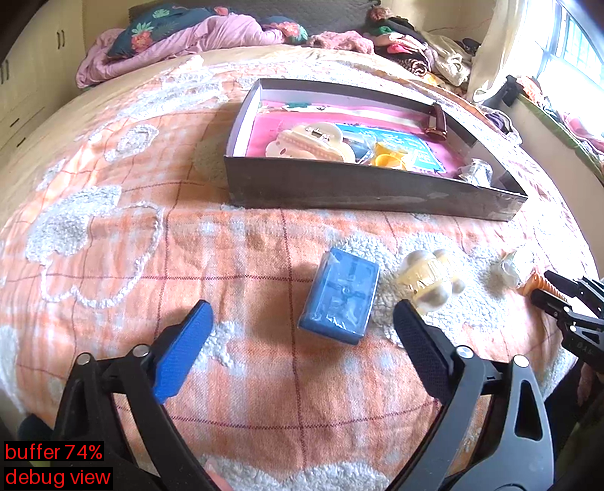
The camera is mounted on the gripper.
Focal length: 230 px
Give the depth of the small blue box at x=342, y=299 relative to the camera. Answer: 106 millimetres
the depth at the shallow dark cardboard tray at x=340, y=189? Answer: 149 millimetres
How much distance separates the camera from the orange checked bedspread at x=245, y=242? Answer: 137 millimetres
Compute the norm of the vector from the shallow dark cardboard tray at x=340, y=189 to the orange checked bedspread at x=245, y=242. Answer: 69 millimetres
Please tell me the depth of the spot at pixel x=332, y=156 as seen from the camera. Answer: 153 millimetres
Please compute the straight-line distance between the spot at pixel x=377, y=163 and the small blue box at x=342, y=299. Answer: 131 millimetres
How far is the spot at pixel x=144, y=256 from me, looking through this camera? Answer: 123 millimetres
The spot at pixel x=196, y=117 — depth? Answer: 248 millimetres
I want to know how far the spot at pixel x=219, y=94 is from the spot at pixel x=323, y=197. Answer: 303 millimetres
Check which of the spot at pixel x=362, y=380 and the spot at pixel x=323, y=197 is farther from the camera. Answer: The spot at pixel x=323, y=197
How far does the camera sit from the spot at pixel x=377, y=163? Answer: 184 millimetres
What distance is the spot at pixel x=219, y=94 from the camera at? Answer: 312 millimetres
